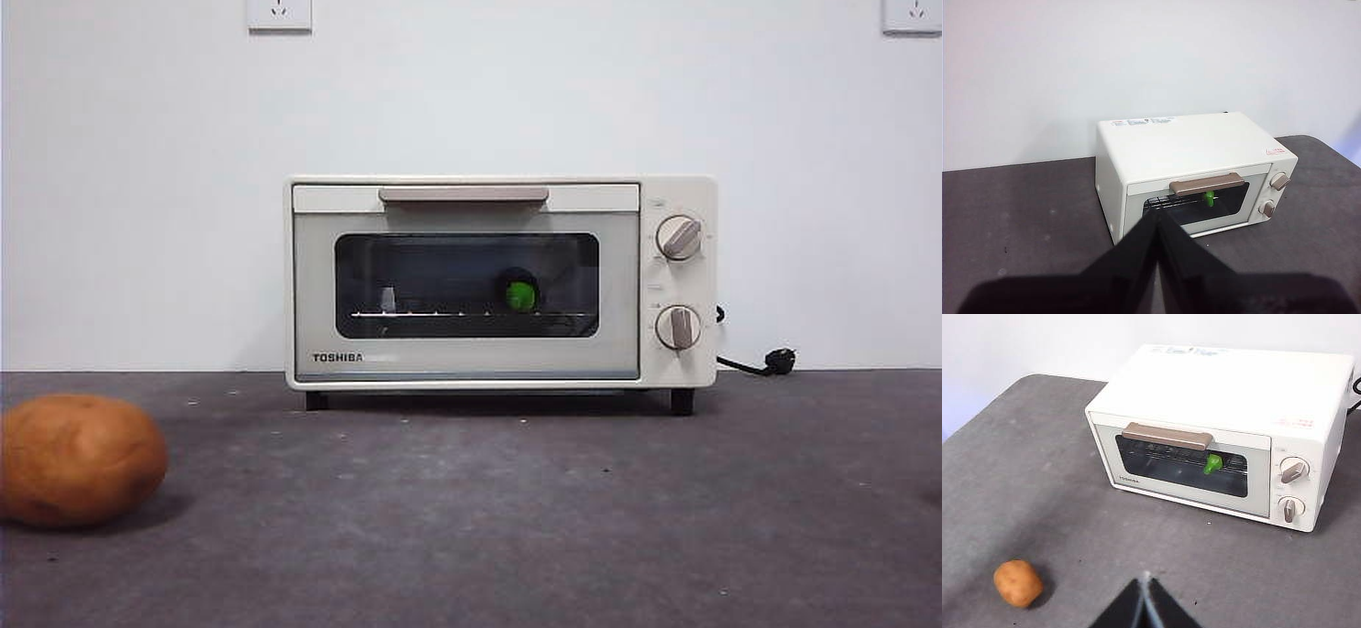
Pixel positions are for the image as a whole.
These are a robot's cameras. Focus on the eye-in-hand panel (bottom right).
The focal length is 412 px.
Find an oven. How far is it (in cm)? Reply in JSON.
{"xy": [1221, 427], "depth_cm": 55.6}
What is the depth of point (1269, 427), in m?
0.53
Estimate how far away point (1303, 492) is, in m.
0.57
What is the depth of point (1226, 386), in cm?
61.6
